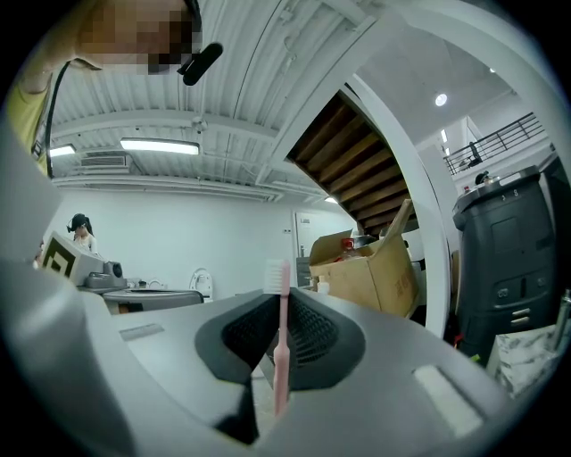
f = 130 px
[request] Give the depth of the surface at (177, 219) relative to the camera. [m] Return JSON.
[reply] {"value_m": 2.227}
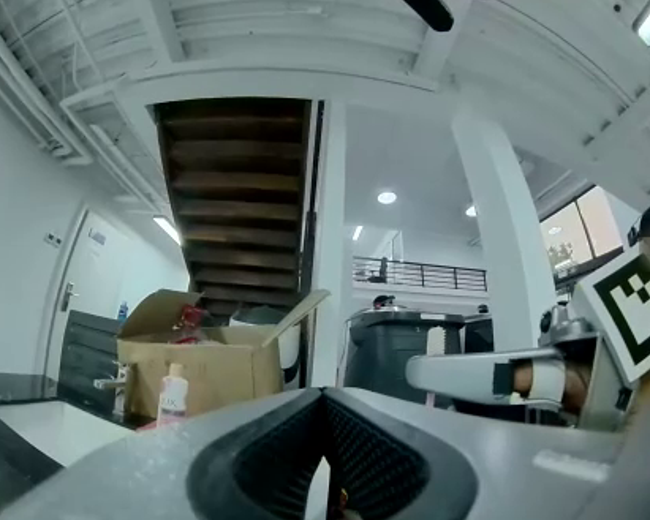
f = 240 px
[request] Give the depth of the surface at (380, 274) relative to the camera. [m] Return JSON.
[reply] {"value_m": 7.366}
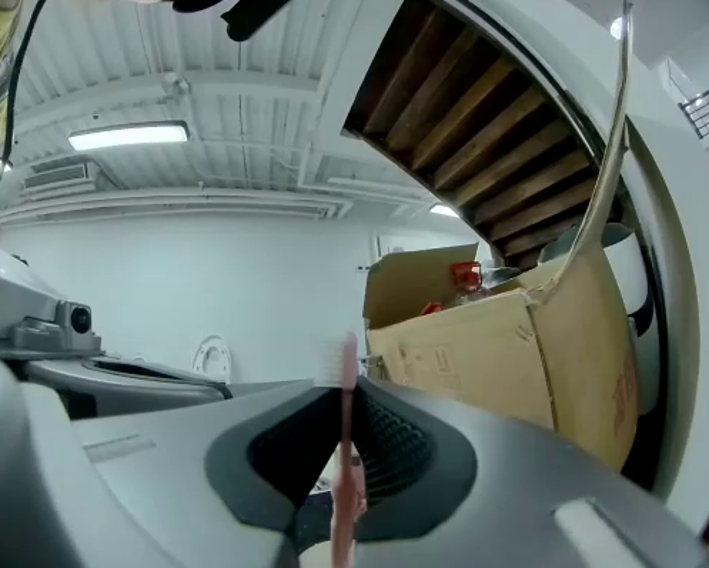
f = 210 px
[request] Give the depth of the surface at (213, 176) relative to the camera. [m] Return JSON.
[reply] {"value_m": 2.124}
